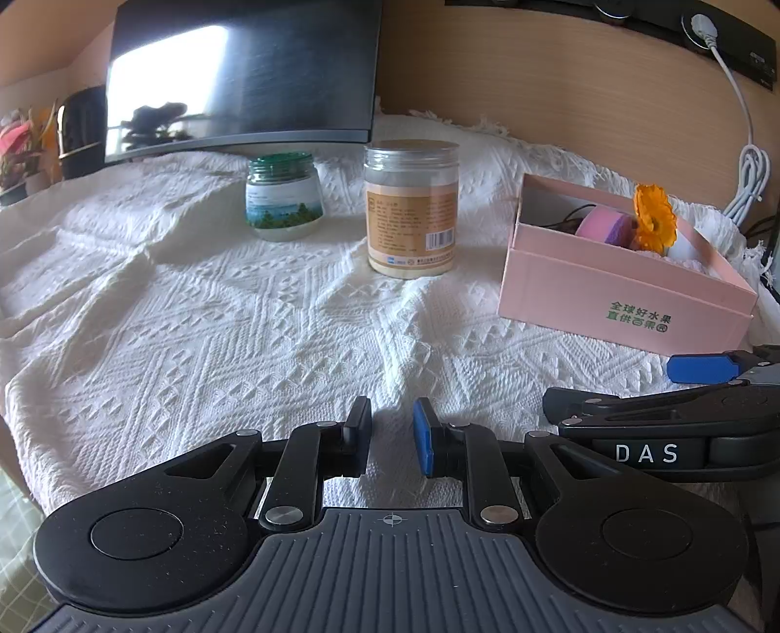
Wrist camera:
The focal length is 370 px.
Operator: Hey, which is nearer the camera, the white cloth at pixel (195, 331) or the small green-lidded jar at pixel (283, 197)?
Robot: white cloth
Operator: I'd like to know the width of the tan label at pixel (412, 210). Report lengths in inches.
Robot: 2.7
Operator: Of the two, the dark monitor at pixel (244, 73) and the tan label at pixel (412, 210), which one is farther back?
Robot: dark monitor
